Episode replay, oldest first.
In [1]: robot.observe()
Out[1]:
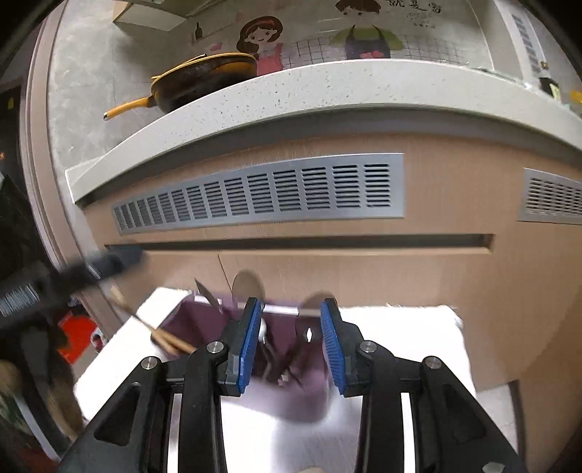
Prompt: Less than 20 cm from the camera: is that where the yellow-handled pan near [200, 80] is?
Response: nope

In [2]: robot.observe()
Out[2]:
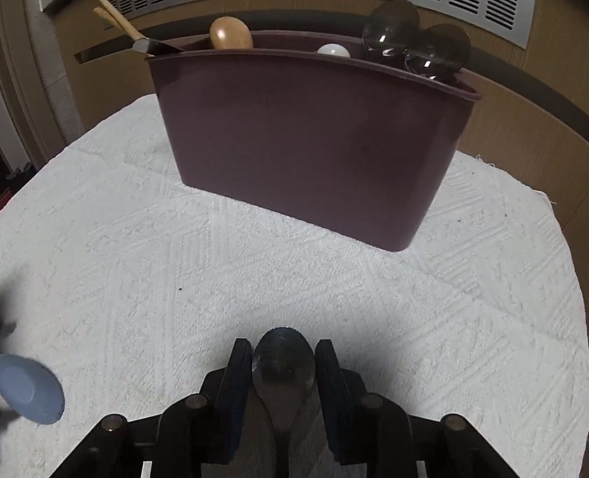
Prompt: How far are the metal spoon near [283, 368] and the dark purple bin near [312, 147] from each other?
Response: approx. 10.5 cm

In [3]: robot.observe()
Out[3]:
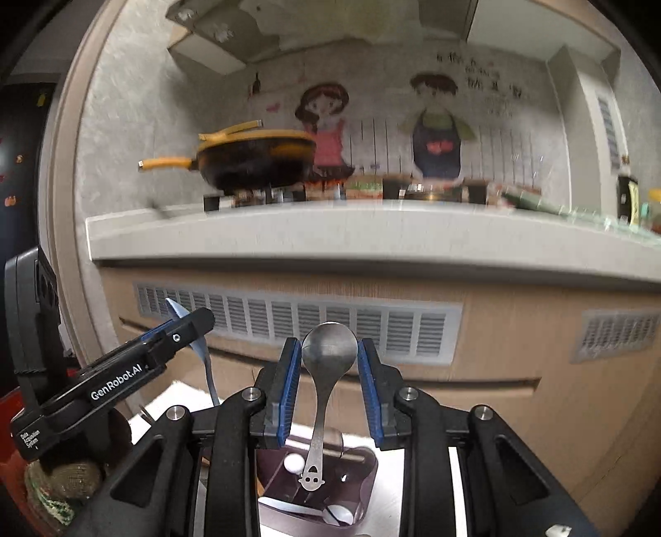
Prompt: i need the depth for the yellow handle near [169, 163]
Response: approx. 52.8 cm

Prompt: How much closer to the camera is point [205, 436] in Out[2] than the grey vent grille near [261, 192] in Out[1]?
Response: 22.8 cm

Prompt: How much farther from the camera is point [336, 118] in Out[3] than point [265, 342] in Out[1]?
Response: 53.1 cm

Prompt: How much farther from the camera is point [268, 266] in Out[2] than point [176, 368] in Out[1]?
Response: 8.7 cm

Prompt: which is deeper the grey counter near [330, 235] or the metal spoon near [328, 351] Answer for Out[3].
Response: the grey counter

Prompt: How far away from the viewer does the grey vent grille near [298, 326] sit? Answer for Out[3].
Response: approx. 32.4 cm

